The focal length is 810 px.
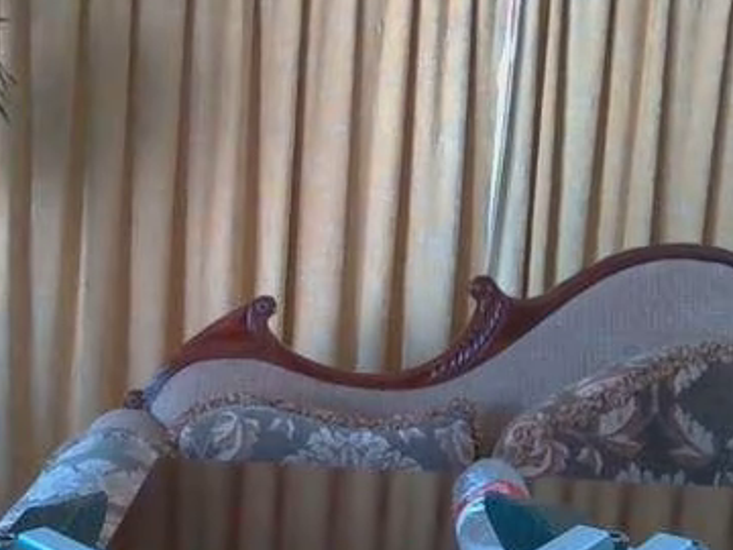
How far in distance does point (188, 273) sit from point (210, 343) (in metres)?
0.61

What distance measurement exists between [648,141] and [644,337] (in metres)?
0.90

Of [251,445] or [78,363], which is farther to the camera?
[78,363]

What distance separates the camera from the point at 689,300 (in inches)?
82.78

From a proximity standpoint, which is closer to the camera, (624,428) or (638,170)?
(624,428)

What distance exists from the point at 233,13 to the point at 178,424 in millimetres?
1376

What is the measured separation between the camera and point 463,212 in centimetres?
260.7

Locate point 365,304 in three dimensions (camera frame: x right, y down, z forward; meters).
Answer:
(-0.010, 0.097, 2.610)

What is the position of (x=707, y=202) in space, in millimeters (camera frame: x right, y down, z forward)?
(1082, -227, 2753)

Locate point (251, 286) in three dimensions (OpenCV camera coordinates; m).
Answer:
(-0.375, 0.037, 2.572)

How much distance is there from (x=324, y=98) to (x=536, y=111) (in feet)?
2.19

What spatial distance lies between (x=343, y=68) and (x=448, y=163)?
0.45 m

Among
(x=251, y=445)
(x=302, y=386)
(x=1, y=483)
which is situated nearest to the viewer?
(x=251, y=445)

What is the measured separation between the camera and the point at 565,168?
2.69 metres

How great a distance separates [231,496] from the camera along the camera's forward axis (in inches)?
29.83

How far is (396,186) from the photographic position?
2.59 m

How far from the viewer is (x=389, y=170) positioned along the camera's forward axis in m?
2.58

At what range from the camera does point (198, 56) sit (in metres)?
2.51

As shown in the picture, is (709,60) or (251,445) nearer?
(251,445)

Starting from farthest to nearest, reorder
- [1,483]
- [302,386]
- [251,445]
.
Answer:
[1,483] → [302,386] → [251,445]

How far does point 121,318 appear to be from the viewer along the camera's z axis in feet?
8.36

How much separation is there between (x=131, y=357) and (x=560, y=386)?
4.421 ft

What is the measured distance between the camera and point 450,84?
258.5 centimetres
